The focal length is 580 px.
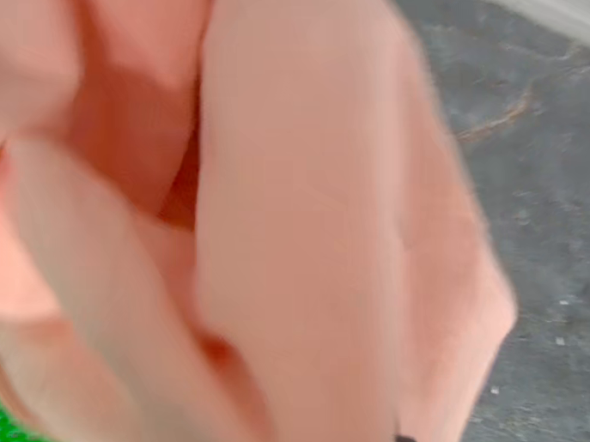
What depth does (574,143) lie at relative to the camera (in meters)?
0.402

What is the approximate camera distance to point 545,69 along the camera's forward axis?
16.07 inches

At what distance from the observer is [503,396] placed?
36.2cm

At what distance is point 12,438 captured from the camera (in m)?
0.262

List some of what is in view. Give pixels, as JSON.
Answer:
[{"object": "crumpled peach-pink cotton t-shirt", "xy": [123, 160]}]

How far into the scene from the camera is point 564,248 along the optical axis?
15.21 inches

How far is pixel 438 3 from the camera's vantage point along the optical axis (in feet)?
1.318

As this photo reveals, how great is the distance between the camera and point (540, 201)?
1.277 feet

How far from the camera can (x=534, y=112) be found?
15.77 inches
